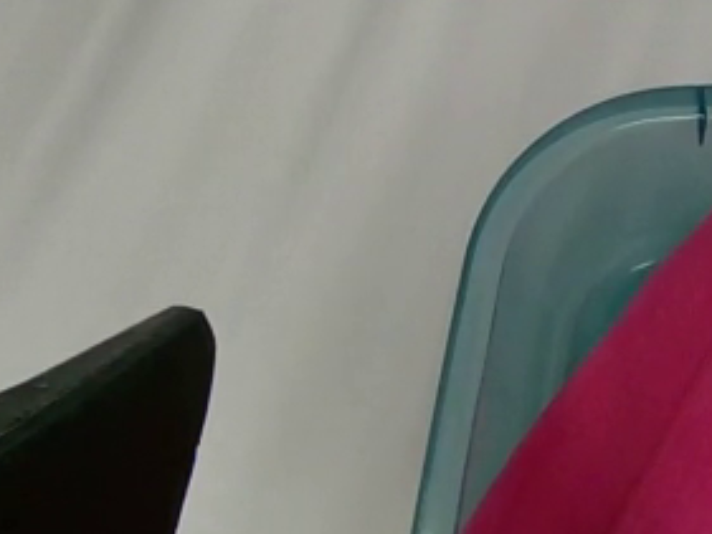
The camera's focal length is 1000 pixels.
<question>Depth estimate for point column 62, row 345, please. Use a full sentence.</question>
<answer>Point column 62, row 345 sits 0.463m from the camera.</answer>
<question>How far does the camera sit from point column 472, row 512? Use a full sentence.</question>
<answer>The camera is separated from point column 472, row 512 by 0.321m.</answer>
<question>Compare point column 211, row 84 with point column 538, row 499: which one is closer to the camera? Use a full sentence.</question>
<answer>Between point column 538, row 499 and point column 211, row 84, the nearer to the camera turns out to be point column 538, row 499.</answer>
<question>the depth at point column 254, row 487? Use a full sentence.</question>
<answer>Looking through the camera, point column 254, row 487 is about 0.419m away.</answer>
<question>In this image, is point column 388, row 282 over 0.2m away from the camera? Return a boolean.</question>
<answer>true</answer>
<question>Tell me the distance between the camera and point column 41, row 342. Use a full sentence.</question>
<answer>The depth of point column 41, row 342 is 0.466m.</answer>
